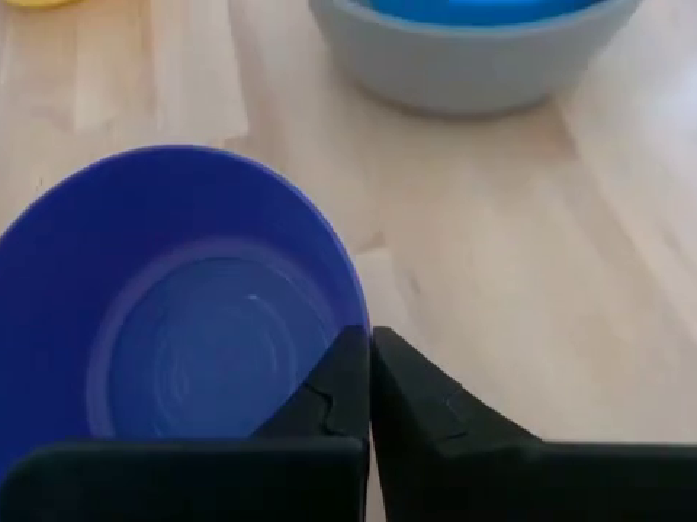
**Question:** Depth check: is the spot at column 180, row 64 in front of the spot at column 461, row 51 from the camera's point of view?
**Answer:** No.

**Question:** the spot at column 690, row 273 vs the spot at column 310, row 396, which is further away
**Answer:** The more distant is the spot at column 690, row 273.

**Question:** For the log: distance between the spot at column 461, row 51 and the spot at column 690, row 273, in centimeters?
**Answer:** Around 12.0 cm.

**Question:** Camera-to-spot at column 38, row 32 range, in centimeters?
**Answer:** I'd estimate 28.3 cm.

